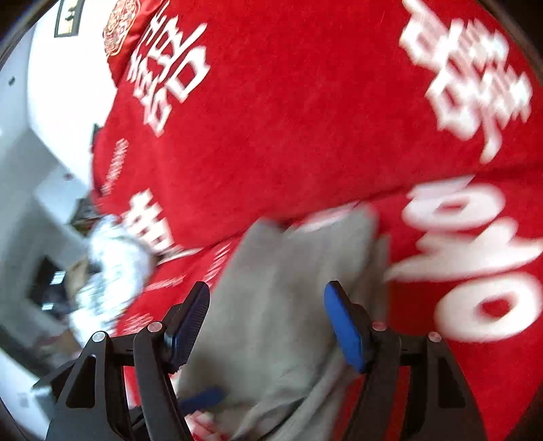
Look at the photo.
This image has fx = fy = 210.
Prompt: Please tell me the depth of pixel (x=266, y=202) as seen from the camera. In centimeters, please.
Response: 32.5 centimeters

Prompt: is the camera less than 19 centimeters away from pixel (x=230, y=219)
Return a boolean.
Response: False

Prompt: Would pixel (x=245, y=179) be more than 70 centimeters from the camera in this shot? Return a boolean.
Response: False

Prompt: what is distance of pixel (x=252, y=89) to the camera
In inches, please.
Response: 8.5 inches

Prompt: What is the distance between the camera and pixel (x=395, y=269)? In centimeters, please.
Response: 18.5 centimeters

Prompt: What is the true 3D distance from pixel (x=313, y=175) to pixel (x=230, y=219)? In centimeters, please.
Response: 19.1 centimeters

